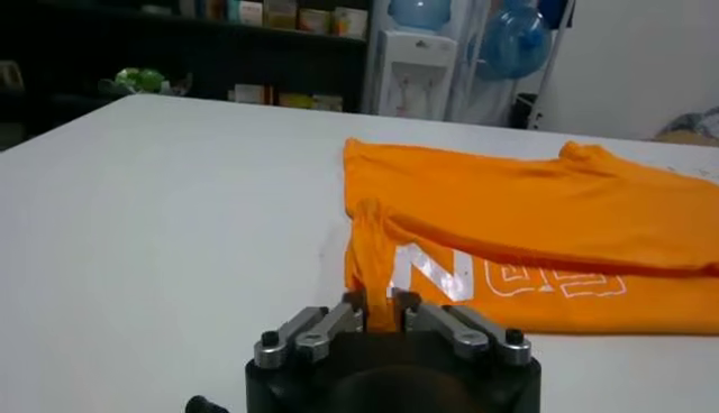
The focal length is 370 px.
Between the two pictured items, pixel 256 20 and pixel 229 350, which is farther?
pixel 256 20

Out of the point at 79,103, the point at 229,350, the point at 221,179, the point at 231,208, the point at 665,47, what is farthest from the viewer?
the point at 665,47

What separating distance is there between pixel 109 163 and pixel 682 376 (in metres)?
0.499

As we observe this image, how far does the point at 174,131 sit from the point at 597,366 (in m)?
0.501

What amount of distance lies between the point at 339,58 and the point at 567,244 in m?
1.704

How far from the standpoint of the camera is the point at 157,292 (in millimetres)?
227

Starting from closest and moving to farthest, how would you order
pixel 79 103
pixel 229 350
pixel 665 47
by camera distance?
pixel 229 350 < pixel 79 103 < pixel 665 47

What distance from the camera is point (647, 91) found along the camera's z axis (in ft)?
6.541

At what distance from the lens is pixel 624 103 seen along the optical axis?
2019 mm

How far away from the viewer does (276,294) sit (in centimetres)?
23.8

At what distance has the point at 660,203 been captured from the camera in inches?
17.09

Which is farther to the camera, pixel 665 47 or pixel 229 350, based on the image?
pixel 665 47

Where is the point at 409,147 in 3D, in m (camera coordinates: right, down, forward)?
(0.061, -0.081, 0.483)

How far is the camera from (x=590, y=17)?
1.805 meters

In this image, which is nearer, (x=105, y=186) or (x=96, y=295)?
(x=96, y=295)

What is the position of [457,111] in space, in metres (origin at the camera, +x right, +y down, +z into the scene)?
(0.511, -0.529, 1.985)

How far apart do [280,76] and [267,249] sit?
173.8 cm

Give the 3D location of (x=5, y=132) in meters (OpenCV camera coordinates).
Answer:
(-1.774, -0.381, 1.815)

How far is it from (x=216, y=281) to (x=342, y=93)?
1.766m

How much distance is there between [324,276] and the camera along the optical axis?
0.850ft

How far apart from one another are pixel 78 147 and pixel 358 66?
1.593 metres

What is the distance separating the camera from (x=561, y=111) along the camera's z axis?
6.645 ft

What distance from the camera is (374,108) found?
5.480 ft
